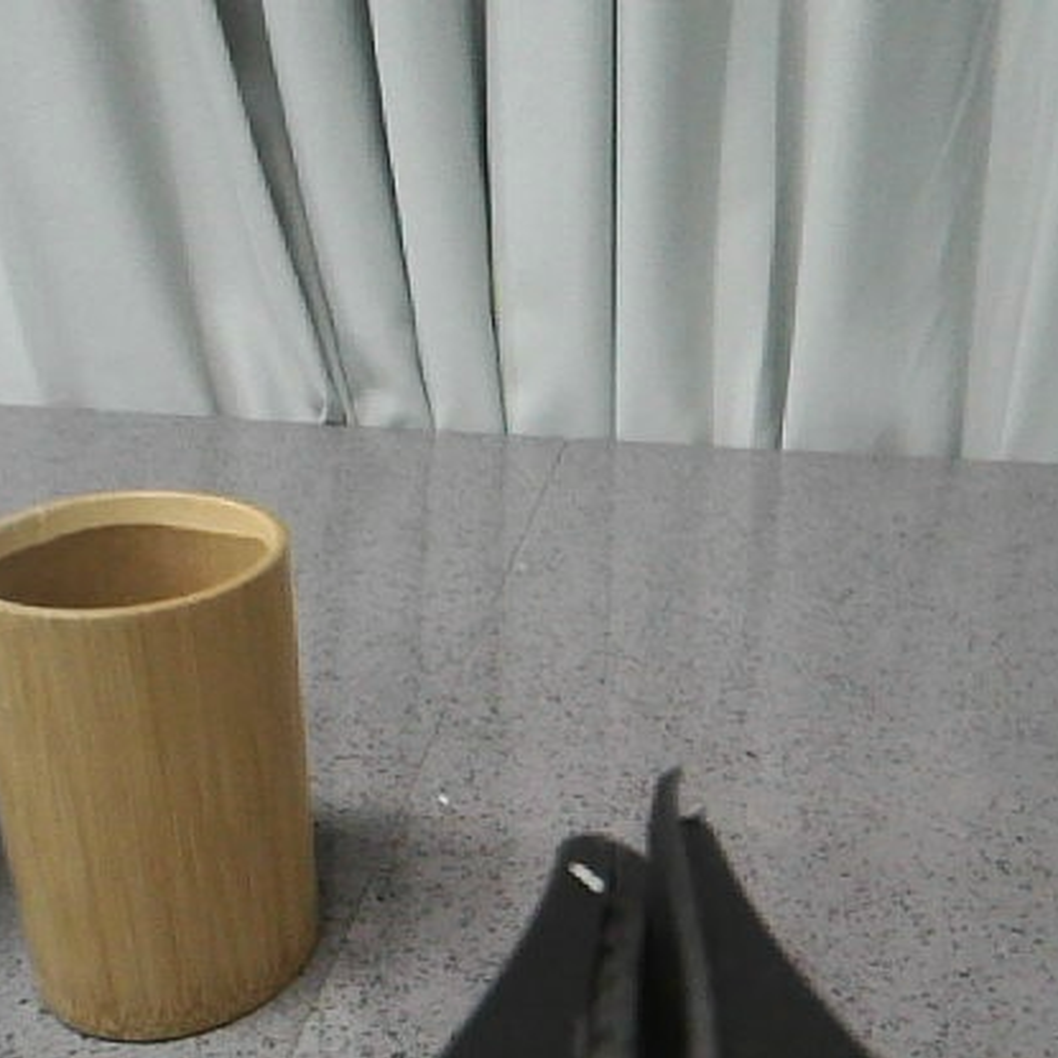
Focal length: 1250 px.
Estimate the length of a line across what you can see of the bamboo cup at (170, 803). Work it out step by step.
True span ≈ 15.1 cm
Edges: (104, 493), (217, 1024)
Apparent span = sqrt((217 - 104)^2 + (1024 - 493)^2) = 543 px
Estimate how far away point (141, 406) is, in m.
0.84
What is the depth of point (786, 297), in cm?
77.4
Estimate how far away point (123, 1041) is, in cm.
34.4
